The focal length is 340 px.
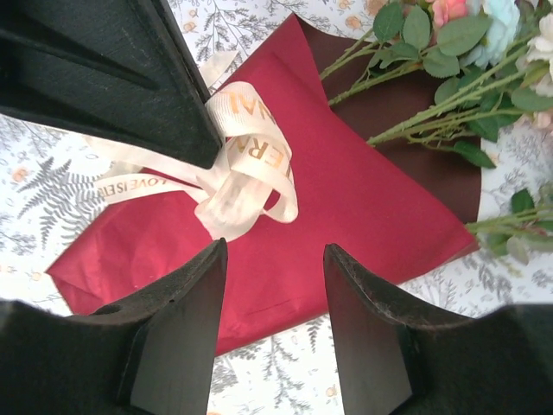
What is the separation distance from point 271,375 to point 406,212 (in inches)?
7.94

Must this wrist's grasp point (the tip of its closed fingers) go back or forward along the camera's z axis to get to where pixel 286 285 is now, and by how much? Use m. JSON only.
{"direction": "forward", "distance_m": 0.163}

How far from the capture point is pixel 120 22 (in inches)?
4.05

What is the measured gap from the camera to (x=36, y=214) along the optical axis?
1.135 feet

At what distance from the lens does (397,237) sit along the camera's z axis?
315mm

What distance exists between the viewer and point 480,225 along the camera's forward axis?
14.03 inches

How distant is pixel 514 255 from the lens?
33.3 centimetres

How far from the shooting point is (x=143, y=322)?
0.062m

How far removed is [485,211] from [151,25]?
379 millimetres

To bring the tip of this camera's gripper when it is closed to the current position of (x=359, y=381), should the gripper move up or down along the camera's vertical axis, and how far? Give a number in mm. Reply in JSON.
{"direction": "down", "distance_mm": 24}

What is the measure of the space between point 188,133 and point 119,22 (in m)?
0.041

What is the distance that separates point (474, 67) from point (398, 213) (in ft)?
0.630

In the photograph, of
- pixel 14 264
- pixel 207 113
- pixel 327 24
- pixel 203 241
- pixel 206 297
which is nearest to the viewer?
pixel 206 297

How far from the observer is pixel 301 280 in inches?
12.30

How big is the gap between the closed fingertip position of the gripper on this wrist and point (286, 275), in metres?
0.170

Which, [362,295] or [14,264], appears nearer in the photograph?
[362,295]

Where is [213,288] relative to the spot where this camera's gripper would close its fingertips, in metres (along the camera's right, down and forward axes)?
(-0.021, 0.009, -0.032)

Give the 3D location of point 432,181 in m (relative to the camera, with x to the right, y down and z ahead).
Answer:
(0.169, -0.026, 0.370)

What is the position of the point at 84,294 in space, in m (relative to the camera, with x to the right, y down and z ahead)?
(-0.185, 0.084, 0.321)

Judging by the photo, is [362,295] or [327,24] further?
[327,24]

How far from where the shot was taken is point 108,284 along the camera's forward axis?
0.299 metres

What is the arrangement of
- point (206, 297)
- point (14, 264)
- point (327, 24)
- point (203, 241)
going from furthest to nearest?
1. point (327, 24)
2. point (14, 264)
3. point (203, 241)
4. point (206, 297)

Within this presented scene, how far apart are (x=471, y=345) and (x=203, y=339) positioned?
0.267 ft

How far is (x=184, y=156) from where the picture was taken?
0.436 ft

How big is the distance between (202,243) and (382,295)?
0.242 m

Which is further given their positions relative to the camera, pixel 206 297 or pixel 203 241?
pixel 203 241

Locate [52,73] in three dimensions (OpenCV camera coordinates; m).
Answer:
(-0.073, -0.043, 0.109)
